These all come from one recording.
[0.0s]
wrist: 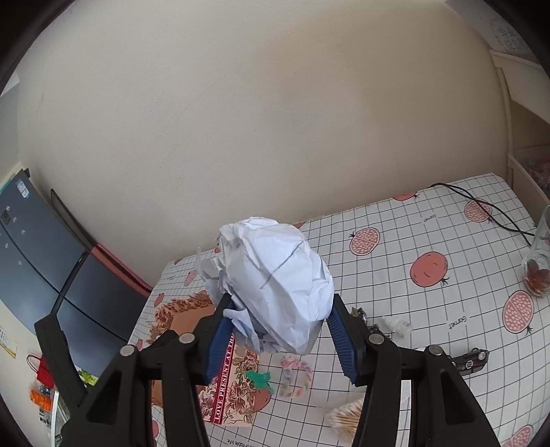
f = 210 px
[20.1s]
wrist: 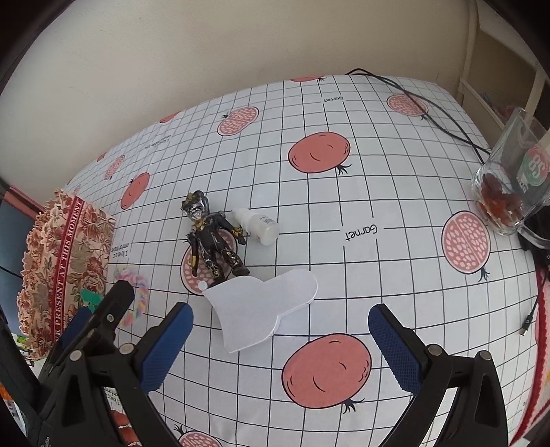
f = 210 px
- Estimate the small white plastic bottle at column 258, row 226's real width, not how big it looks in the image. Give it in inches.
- 0.8 inches
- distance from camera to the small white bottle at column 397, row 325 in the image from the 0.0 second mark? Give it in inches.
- 9.6 inches
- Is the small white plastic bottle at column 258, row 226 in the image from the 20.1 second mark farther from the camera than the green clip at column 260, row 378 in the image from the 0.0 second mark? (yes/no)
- no
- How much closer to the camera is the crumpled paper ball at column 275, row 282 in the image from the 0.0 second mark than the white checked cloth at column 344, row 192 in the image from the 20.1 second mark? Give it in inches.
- 3.7 inches
